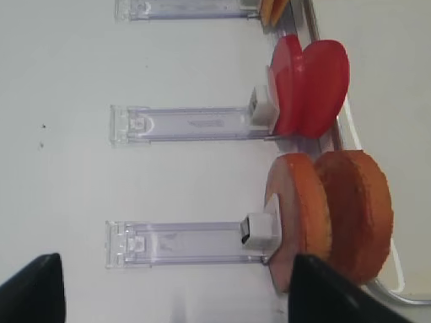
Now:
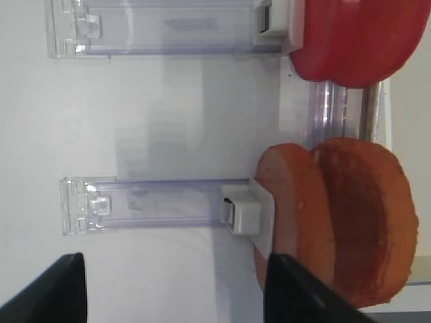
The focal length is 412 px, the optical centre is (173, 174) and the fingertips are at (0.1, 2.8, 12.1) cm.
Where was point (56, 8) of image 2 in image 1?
[116, 113]
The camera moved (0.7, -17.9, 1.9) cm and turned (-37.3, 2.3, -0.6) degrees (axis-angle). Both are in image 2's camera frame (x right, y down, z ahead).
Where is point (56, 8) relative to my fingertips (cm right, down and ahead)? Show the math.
In image 1: (116, 113)
Lens distortion: small
Without the rotation = (116, 113) rotated by (37.3, -2.3, 0.6) degrees = (73, -252)
Shift in y = -252 - 8 = -260 px
Pixels from centre = -252 - 174 = -426 px
Depth = (focal length · move down - pixels from centre · move ahead) / shift = (412 · (-17.9) - (-426) · 1.9) / (-260) = (-7374.8 - (-809.4)) / (-260) = -6565.4 / (-260) = 25.3 cm
Right of the camera = (x - centre x) · depth / focal length = (56 - 173) · 25.3 / 412 = -7.2 cm
Down from the camera = (y - centre y) · depth / focal length = (8 - 174) · 25.3 / 412 = -10.2 cm
Offset = (right, down, depth) - fingertips = (-7.2, -10.2, 25.3) - (0.1, 2.8, 12.1) = (-7.3, -13.0, 13.2) cm
Between the fingers? no
